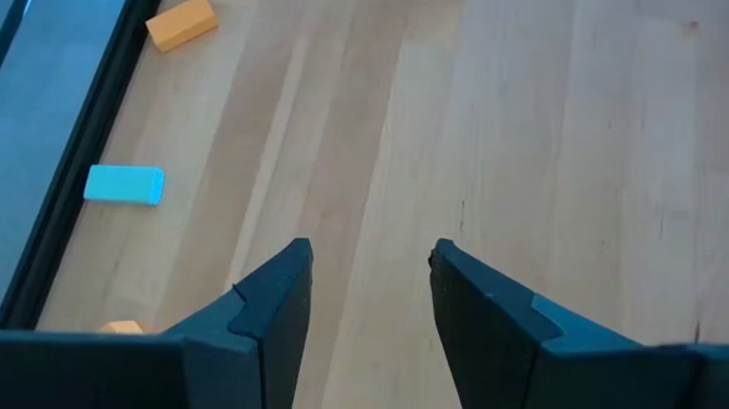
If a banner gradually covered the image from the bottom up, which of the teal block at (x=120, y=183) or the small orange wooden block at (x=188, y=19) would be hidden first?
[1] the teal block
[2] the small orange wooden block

1

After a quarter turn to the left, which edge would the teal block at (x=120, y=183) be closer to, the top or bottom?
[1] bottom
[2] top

1

